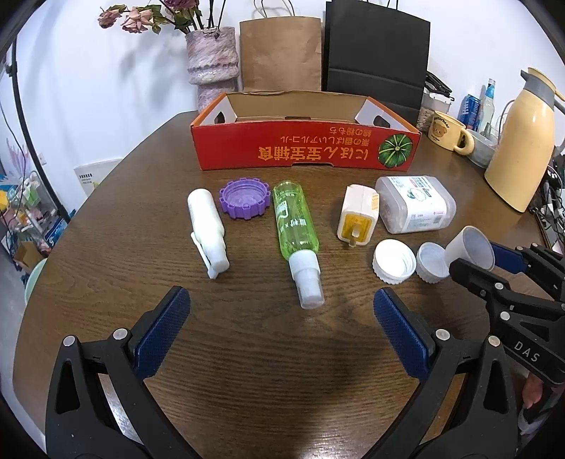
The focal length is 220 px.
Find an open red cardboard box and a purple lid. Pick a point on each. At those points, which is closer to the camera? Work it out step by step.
Open red cardboard box: at (304, 148), depth ≈ 27.5 cm
Purple lid: at (244, 198), depth ≈ 22.7 cm
Compare the depths: 22.7 < 27.5
Closer: purple lid
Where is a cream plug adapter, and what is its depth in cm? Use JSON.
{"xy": [358, 219], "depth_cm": 17.9}
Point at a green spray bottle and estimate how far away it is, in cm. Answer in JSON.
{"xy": [297, 233], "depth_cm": 17.2}
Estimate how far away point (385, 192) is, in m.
0.21
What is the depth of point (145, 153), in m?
0.36
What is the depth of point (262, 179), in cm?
27.7
